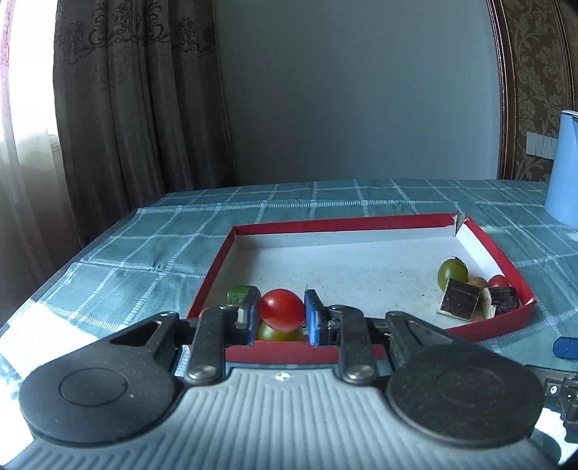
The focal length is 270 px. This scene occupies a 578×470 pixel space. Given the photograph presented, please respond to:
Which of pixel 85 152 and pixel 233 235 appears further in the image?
pixel 85 152

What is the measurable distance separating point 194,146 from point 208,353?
1.176 metres

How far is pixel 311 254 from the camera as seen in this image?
33.4 centimetres

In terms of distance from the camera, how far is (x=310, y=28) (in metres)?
0.935

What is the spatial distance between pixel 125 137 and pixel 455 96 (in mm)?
1231

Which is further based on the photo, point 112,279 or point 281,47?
point 281,47

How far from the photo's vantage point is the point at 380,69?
3.011 ft

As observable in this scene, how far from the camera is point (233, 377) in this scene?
0.059 meters

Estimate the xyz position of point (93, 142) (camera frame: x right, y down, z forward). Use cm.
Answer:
(-61.1, -28.2, 68.2)

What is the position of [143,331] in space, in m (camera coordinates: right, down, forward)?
(-0.048, 0.035, 0.080)

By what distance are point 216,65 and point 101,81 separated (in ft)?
2.123

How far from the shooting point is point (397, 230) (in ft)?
1.108

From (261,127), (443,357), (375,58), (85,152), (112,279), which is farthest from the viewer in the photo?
(261,127)

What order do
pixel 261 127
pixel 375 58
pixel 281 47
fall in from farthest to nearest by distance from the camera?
pixel 261 127 → pixel 281 47 → pixel 375 58

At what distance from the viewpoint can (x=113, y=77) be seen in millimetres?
626

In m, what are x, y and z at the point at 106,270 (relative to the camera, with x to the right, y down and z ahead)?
(-0.263, 0.061, 0.339)

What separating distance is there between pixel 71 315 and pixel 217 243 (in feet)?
0.778

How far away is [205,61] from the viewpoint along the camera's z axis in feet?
3.497

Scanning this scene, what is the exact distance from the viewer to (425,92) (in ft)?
2.901

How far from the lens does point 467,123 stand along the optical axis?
0.848 metres

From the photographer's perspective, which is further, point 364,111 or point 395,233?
point 364,111

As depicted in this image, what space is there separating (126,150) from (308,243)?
0.712 metres

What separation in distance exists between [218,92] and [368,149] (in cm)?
76.3
